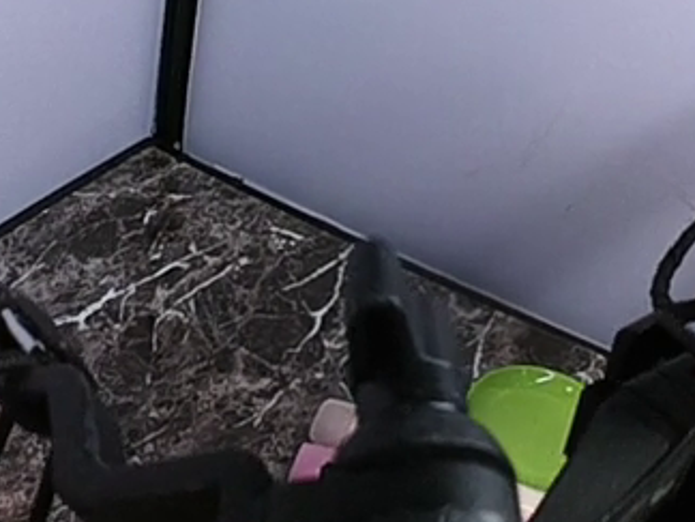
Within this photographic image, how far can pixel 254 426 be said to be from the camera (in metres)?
0.606

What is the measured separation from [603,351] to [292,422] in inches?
15.98

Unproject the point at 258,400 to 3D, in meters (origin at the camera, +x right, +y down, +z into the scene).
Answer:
(-0.078, 0.121, 0.631)

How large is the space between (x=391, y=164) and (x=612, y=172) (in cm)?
25.5

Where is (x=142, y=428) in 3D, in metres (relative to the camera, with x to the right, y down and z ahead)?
(-0.168, 0.138, 0.580)

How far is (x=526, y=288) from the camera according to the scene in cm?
84.0

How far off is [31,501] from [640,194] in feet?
2.071

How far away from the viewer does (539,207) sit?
2.557ft

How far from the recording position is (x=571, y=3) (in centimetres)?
65.3

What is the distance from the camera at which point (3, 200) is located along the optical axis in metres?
0.741

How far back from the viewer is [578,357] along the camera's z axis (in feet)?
2.430

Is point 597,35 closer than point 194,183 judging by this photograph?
Yes

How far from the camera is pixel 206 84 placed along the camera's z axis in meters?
0.918

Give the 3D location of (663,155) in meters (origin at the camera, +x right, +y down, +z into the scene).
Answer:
(0.316, -0.102, 0.684)

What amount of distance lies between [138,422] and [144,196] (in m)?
0.318

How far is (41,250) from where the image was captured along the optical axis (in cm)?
71.5

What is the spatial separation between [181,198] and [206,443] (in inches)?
13.28

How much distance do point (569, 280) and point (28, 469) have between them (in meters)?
0.588

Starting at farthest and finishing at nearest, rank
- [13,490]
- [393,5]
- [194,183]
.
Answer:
[194,183], [393,5], [13,490]

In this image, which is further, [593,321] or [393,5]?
[593,321]

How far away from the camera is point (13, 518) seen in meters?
0.489

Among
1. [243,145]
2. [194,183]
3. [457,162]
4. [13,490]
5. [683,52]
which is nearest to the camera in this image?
[13,490]

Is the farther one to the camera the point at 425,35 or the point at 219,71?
the point at 219,71
